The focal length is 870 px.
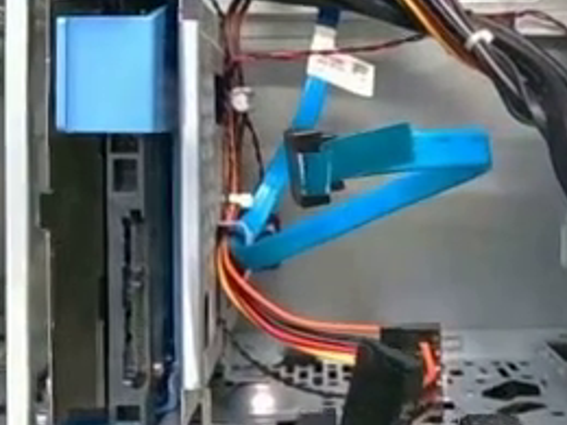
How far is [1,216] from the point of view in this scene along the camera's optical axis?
36.0 cm

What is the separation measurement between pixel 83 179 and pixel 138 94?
0.02m

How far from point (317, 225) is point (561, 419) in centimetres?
10.6

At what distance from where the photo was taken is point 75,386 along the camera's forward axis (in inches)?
8.23

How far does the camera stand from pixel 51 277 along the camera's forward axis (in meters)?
0.21

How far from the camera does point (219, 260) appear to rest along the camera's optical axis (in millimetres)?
268

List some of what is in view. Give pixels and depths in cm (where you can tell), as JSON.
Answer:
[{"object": "disk", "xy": [116, 240], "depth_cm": 20.6}, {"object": "blue flat cable", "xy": [376, 173]}, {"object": "black cable connector", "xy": [384, 399]}]

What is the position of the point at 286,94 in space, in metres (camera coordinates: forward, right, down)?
(0.348, 0.002, -0.048)

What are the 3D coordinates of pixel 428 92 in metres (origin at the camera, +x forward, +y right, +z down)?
(0.353, 0.060, -0.050)

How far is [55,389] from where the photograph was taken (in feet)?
0.69

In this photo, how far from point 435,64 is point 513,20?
3.7 centimetres

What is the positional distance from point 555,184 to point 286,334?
0.15m

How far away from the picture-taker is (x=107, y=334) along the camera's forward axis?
0.21m

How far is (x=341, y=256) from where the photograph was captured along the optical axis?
36.0cm

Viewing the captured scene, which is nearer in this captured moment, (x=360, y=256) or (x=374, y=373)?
(x=374, y=373)

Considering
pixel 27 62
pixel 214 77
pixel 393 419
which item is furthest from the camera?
pixel 214 77

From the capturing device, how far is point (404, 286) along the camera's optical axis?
14.18 inches

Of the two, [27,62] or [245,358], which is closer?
[27,62]
